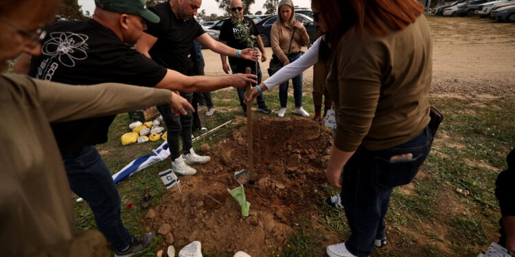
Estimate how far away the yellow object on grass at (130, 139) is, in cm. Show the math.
Edge pixels: (120, 140), (138, 136)
Actual size ≈ 33.6 cm
Size in pixels = sqrt((138 - 120)^2 + (140 - 136)^2) = 18 px
Focal length ≈ 240 px
Depth = focal length * actual size / size in pixels = 240 * 33.6 / 18 = 448.0 cm
